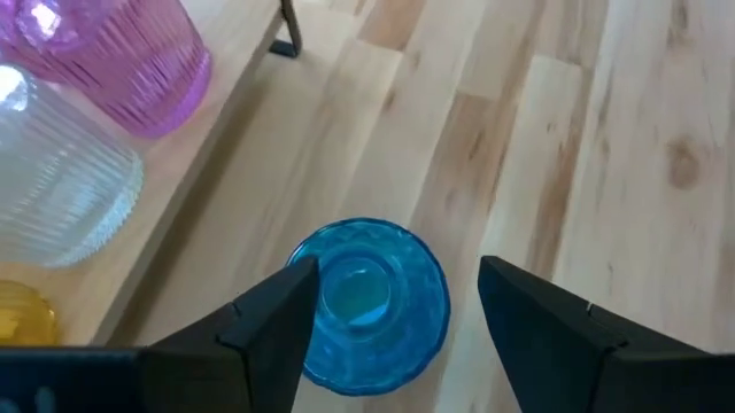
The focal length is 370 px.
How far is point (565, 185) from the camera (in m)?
0.235
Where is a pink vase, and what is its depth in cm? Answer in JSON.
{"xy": [118, 47], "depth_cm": 15.5}
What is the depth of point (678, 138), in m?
0.244
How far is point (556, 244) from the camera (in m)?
0.223
